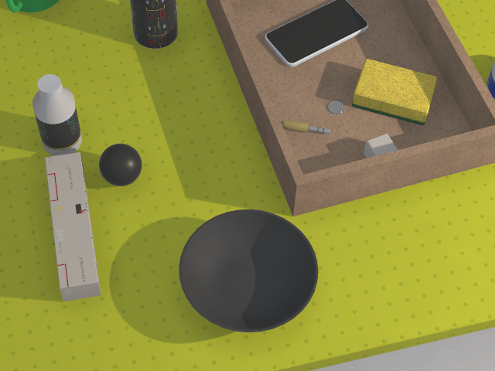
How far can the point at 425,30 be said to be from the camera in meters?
1.443

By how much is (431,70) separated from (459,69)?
75mm

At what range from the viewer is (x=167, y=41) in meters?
1.434

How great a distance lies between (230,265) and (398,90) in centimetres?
35.3

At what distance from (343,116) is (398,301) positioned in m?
0.294

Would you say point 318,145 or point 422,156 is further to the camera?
point 318,145

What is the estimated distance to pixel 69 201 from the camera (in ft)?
4.111

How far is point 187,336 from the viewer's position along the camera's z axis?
1.195m

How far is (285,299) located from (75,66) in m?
0.481

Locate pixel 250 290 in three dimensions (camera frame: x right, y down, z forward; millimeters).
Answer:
(3, 132, 1227)

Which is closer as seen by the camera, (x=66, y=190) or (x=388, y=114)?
(x=66, y=190)

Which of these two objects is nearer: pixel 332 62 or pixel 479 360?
pixel 332 62

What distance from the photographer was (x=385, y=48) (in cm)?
145.3

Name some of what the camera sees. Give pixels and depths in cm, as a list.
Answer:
- phone (315,32): 145.6 cm
- sponge (394,91): 136.7 cm

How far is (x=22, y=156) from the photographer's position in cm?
133.4

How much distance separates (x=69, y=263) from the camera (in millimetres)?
1204

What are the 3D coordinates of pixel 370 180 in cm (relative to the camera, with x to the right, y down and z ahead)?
(16.1, -0.7, 127.8)

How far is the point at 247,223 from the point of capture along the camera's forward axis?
4.105 ft
